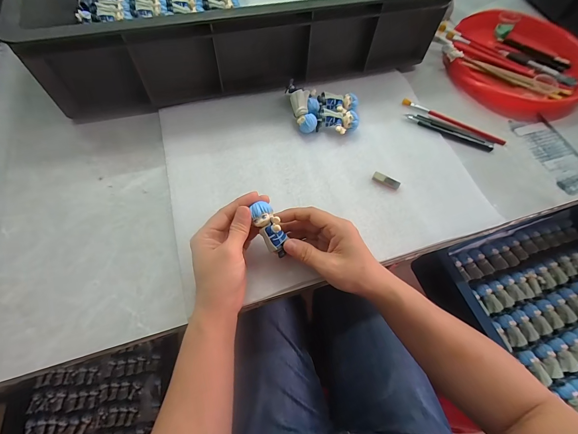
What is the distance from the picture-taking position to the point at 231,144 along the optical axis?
0.414 metres

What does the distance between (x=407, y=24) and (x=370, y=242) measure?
34.9cm

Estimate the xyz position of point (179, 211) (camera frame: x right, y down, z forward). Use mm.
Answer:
(-134, -7, 355)

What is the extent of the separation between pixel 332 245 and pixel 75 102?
410 mm

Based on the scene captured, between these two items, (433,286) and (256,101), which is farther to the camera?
(433,286)

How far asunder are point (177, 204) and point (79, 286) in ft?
0.442

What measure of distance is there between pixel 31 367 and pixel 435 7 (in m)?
0.672

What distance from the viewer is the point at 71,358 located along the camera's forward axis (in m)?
0.284

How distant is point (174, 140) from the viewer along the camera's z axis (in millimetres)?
410

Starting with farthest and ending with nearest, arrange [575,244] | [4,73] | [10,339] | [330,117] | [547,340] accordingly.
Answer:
1. [575,244]
2. [547,340]
3. [4,73]
4. [330,117]
5. [10,339]

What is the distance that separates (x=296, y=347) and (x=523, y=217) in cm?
38.4

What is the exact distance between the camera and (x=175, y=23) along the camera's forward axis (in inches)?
13.89

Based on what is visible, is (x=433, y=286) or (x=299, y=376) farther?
(x=433, y=286)

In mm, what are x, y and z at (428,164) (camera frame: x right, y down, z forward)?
(202, -76, 417)

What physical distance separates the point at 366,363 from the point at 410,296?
227 millimetres

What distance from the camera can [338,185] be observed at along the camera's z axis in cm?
39.3

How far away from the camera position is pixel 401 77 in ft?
1.645

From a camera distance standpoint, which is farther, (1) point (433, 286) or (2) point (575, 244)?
(2) point (575, 244)

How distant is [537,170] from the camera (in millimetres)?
430

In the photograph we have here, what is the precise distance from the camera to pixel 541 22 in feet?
2.026

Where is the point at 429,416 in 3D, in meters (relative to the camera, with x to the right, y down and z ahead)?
(0.203, 0.289, 0.417)

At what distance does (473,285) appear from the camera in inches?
22.41

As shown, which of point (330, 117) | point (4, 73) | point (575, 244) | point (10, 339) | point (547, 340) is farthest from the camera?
point (575, 244)
